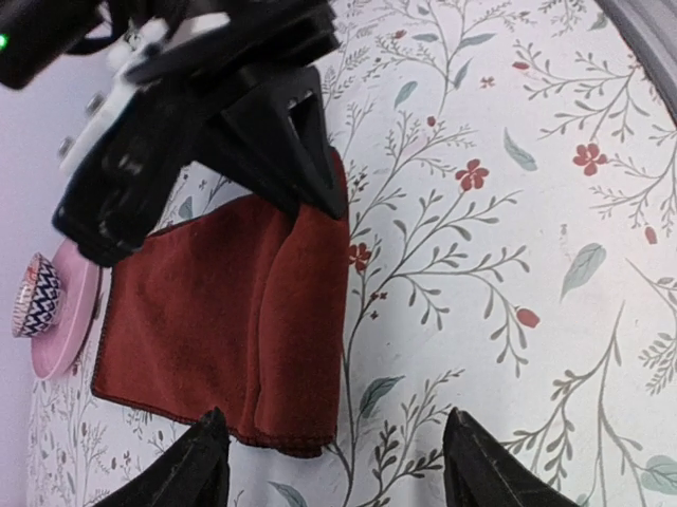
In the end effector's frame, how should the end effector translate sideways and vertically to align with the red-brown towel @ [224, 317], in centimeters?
6.7 cm to the left, then 4.0 cm down
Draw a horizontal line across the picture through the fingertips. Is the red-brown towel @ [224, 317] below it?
no
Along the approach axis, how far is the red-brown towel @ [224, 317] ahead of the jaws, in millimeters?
roughly 107 mm
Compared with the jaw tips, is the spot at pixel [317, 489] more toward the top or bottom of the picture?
bottom
